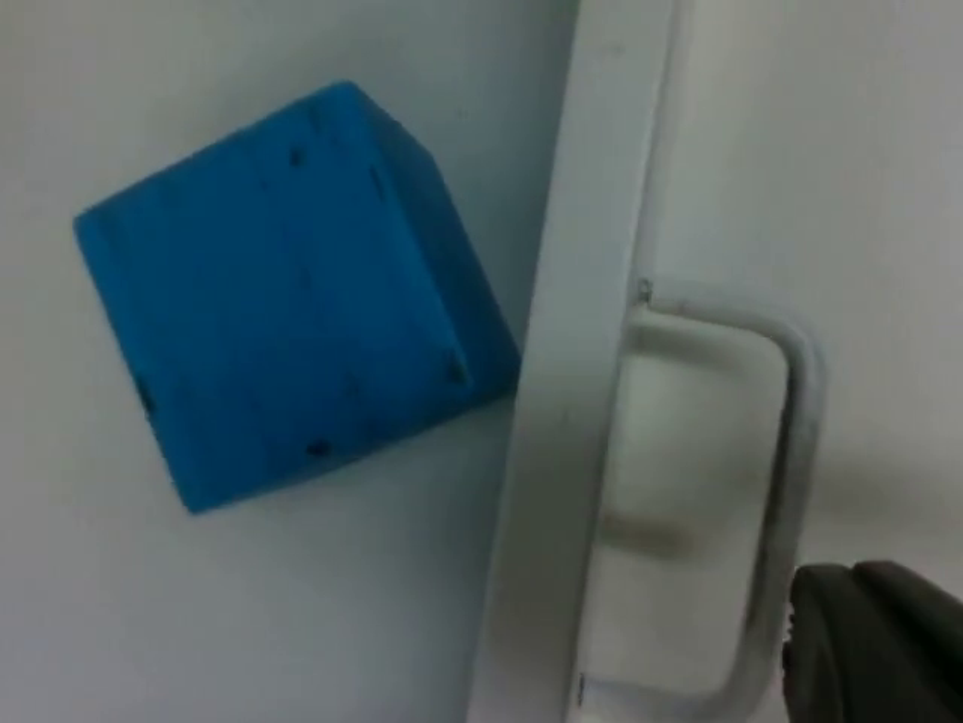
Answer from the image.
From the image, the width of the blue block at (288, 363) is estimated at 0.07 meters.
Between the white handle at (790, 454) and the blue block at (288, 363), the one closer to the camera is the blue block.
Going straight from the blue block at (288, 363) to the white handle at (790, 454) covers 0.09 meters.
